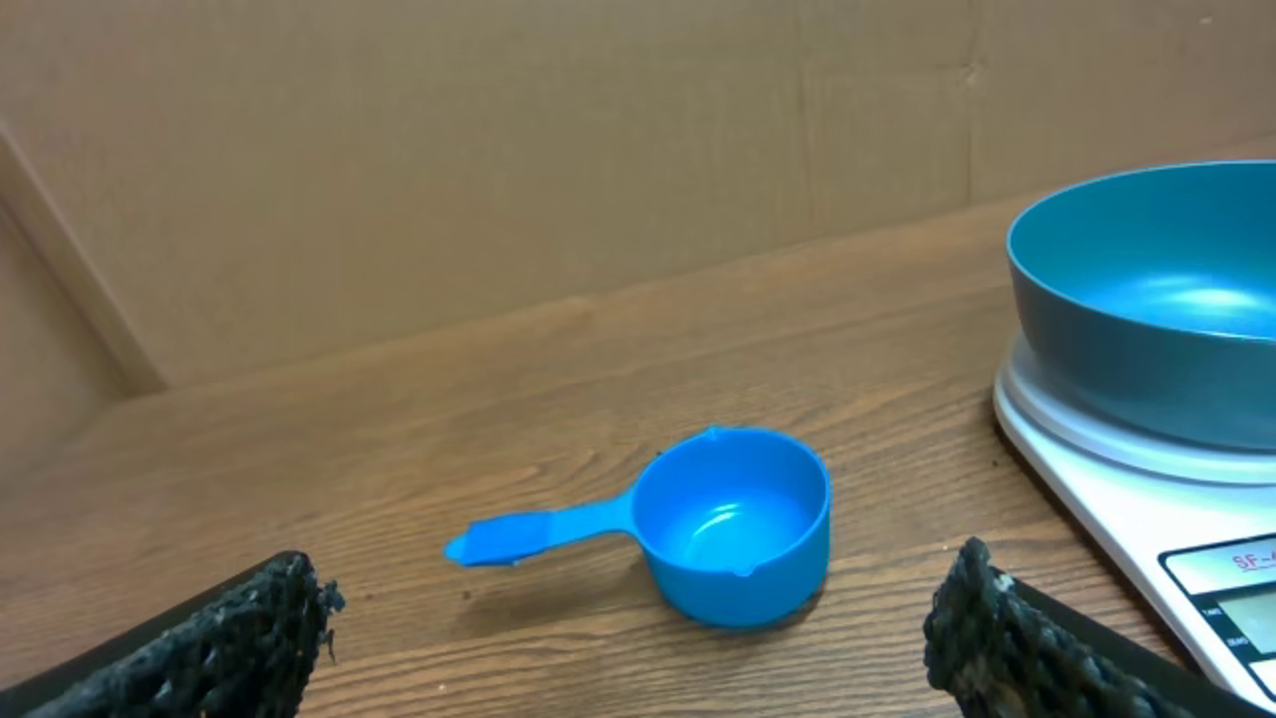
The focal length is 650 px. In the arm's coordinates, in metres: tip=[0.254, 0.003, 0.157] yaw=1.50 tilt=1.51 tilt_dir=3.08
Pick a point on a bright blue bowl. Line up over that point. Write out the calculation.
Bright blue bowl: pixel (1167, 282)
Going straight down, the gripper lands: below the image
Gap right in the image ≈ 0.257 m
Gap up in the image ≈ 0.242 m
Image right, in the arm's axes = (cos(yaw), sin(yaw)) = (cos(1.50), sin(1.50)) = (0.071, 0.997)
Image up, in the arm's axes = (-sin(yaw), cos(yaw)) = (-0.997, 0.071)
Move = gap right · image right + gap up · image up = 0.257 · (0.071, 0.997) + 0.242 · (-0.997, 0.071) = (-0.223, 0.273) m
New position = tip + move = (0.254, 0.003) + (-0.223, 0.273) = (0.031, 0.276) m
Distance to move = √((-0.223)² + 0.273²) = 0.353 m
Lined up before the move (within 0.02 m)? 0.353 ≥ 0.02, so no
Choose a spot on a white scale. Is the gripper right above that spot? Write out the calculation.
White scale: pixel (1177, 521)
Going straight down, the gripper lands: below the image
Gap right in the image ≈ 0.182 m
Gap up in the image ≈ 0.117 m
Image right, in the arm's axes = (cos(yaw), sin(yaw)) = (cos(1.50), sin(1.50)) = (0.071, 0.997)
Image up, in the arm's axes = (-sin(yaw), cos(yaw)) = (-0.997, 0.071)
Move = gap right · image right + gap up · image up = 0.182 · (0.071, 0.997) + 0.117 · (-0.997, 0.071) = (-0.104, 0.190) m
New position = tip + move = (0.254, 0.003) + (-0.104, 0.190) = (0.150, 0.193) m
Distance to move = √((-0.104)² + 0.190²) = 0.217 m
Lined up (within 0.02 m)? 0.217 ≥ 0.02, so no
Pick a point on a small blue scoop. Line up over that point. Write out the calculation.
Small blue scoop: pixel (708, 527)
Going straight down, the gripper lands: below the image
Gap right in the image ≈ 0.002 m
Gap up in the image ≈ 0.171 m
Image right, in the arm's axes = (cos(yaw), sin(yaw)) = (cos(1.50), sin(1.50)) = (0.071, 0.997)
Image up, in the arm's axes = (-sin(yaw), cos(yaw)) = (-0.997, 0.071)
Move = gap right · image right + gap up · image up = 0.002 · (0.071, 0.997) + 0.171 · (-0.997, 0.071) = (-0.170, 0.014) m
New position = tip + move = (0.254, 0.003) + (-0.170, 0.014) = (0.084, 0.017) m
Distance to move = √((-0.170)² + 0.014²) = 0.171 m
Lined up before the move (within 0.02 m)? 0.171 ≥ 0.02, so no
